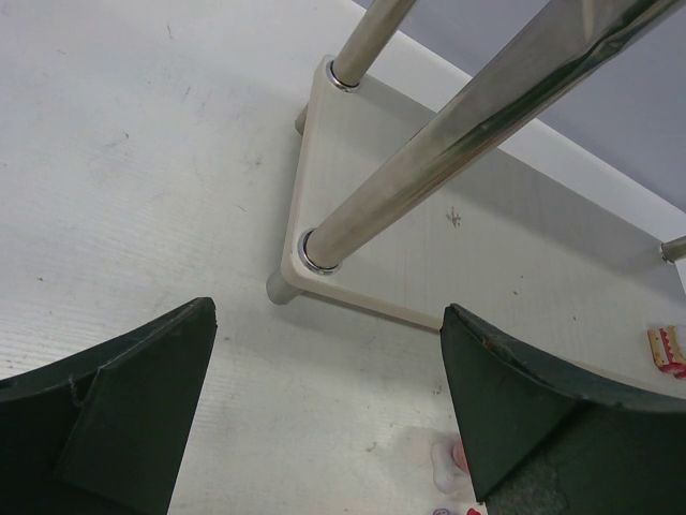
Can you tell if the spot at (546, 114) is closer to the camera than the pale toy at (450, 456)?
no
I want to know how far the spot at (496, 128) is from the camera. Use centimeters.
14.2
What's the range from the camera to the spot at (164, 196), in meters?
0.288
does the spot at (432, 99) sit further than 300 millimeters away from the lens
yes
